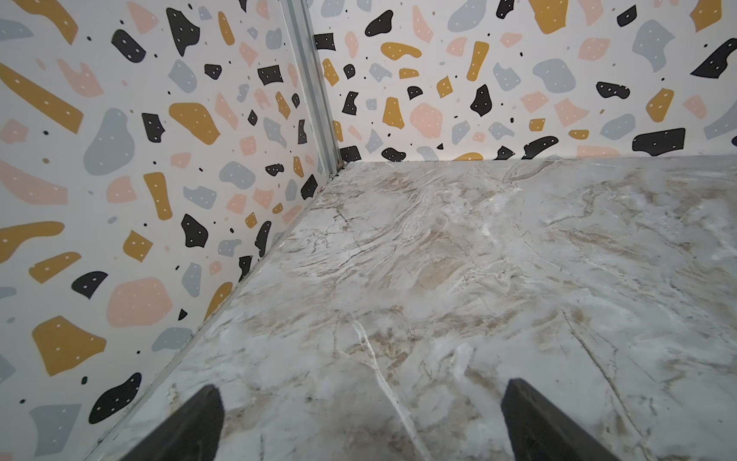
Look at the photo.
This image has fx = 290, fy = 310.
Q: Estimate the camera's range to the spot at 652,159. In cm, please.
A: 39.9 cm.
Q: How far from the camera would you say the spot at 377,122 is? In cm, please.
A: 55.7 cm.
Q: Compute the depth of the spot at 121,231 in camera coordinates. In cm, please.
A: 28.5 cm.
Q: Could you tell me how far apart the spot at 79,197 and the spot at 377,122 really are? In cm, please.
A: 44.2 cm.
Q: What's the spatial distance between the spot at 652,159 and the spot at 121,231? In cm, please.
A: 64.8 cm.
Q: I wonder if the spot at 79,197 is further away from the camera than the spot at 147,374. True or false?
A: False.
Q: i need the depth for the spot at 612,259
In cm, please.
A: 27.9 cm.
